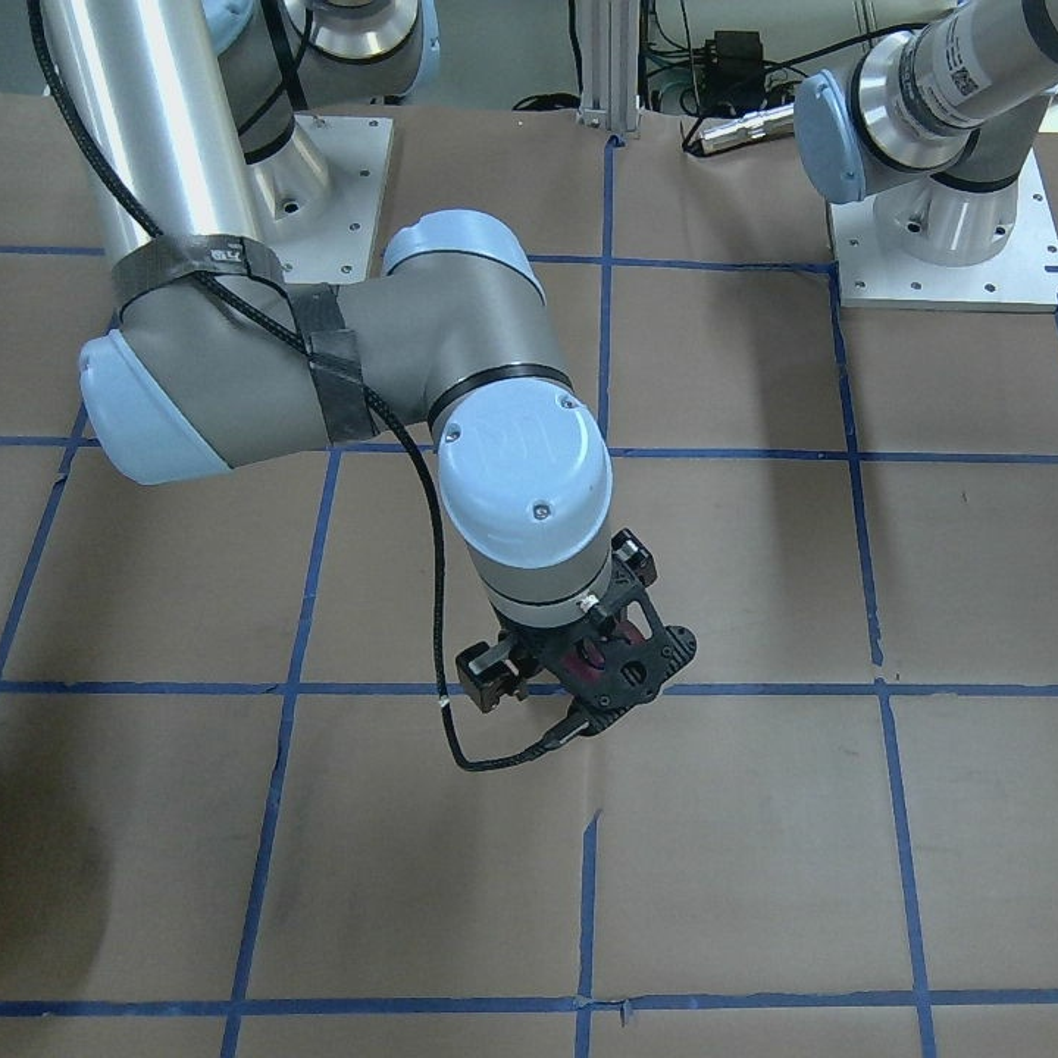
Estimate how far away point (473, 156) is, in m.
1.160
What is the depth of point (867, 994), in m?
0.746
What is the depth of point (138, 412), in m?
0.471
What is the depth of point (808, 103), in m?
0.918
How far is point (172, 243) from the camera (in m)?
0.476
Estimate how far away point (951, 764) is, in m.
0.833
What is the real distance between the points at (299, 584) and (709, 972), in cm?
47.1
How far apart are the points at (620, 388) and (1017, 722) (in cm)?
47.9
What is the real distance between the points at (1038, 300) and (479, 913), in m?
0.815
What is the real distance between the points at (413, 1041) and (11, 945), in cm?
30.0
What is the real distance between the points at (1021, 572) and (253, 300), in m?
0.695
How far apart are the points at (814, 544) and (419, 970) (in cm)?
47.8
